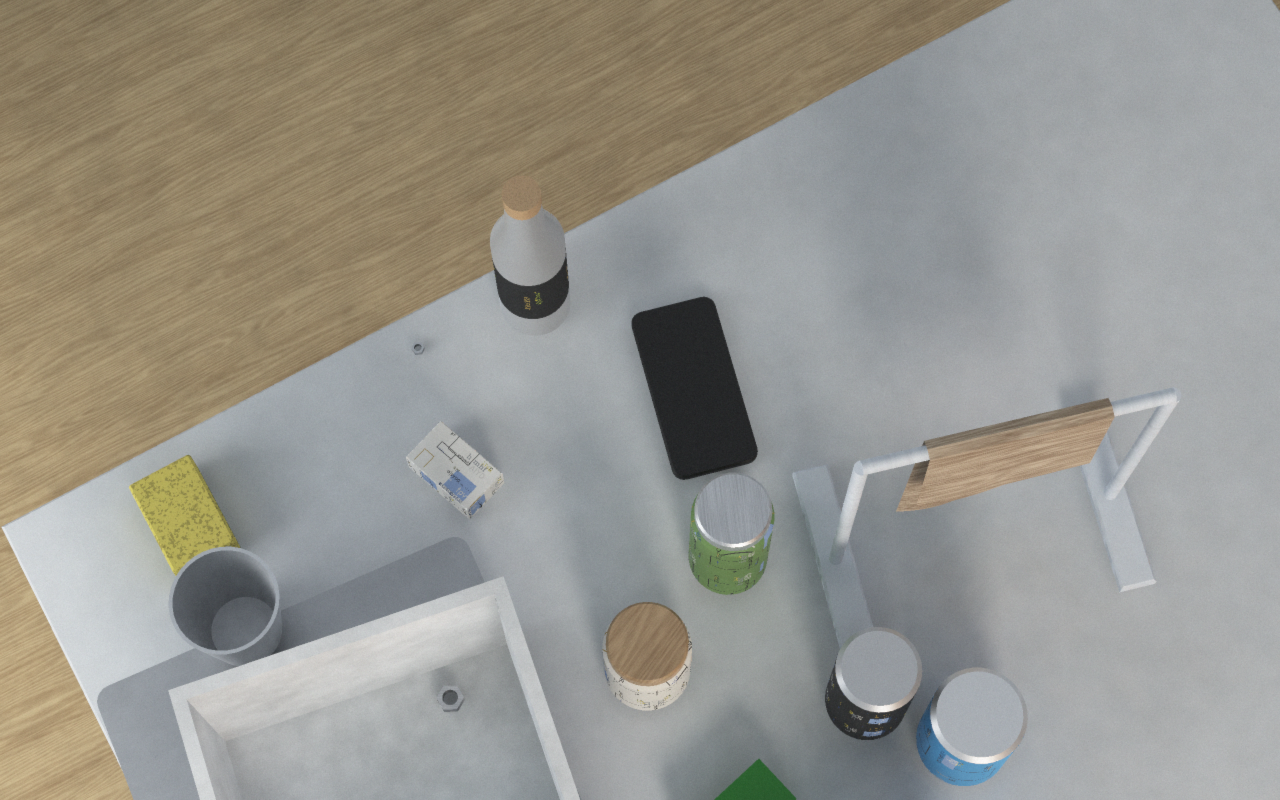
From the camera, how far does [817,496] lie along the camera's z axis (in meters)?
1.95

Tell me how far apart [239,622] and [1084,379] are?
73.2 cm

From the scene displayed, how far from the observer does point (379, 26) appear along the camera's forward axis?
285.1 cm

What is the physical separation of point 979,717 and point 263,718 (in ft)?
1.84

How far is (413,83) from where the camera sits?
2.83 meters

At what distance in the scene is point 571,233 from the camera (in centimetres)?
204.1

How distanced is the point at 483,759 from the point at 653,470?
27.8 centimetres

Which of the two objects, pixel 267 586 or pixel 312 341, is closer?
pixel 267 586

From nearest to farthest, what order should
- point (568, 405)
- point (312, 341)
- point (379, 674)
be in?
1. point (379, 674)
2. point (568, 405)
3. point (312, 341)

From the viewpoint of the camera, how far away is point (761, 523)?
180.5 centimetres

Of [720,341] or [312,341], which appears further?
[312,341]

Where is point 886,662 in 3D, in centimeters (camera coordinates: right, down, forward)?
(18.7, 19.9, 179.4)

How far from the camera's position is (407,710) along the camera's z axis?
190.4 centimetres

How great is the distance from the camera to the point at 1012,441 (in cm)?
169.8

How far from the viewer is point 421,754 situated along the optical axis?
1.89m

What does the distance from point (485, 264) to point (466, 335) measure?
2.451 ft

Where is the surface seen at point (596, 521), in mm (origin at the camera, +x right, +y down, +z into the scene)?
(-36, 101, 1958)
